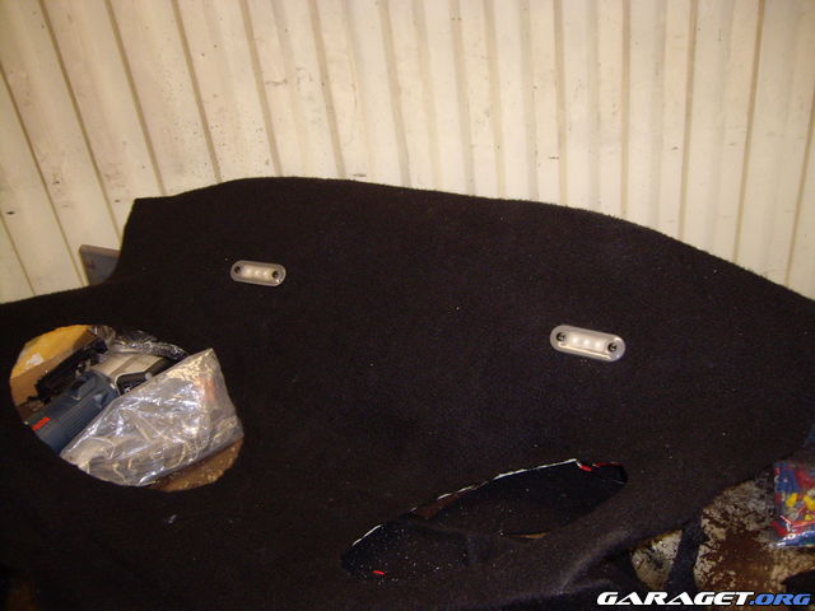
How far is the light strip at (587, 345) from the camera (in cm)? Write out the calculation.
Opposite edges: (549, 335), (626, 350)
True size ≈ 8.3 cm
Size in the image = √((626 − 549)² + (350 − 335)²) = 78 px
Focal length ≈ 890 px
Depth = focal length × true size ÷ size in the image = 890 × 8.3 ÷ 78 = 94.7 cm
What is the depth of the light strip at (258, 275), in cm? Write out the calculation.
Opposite edges: (230, 270), (285, 276)
True size ≈ 7.1 cm
Size in the image = √((285 − 230)² + (276 − 270)²) = 55 px
Depth = focal length × true size ÷ size in the image = 890 × 7.1 ÷ 55 = 114.9 cm
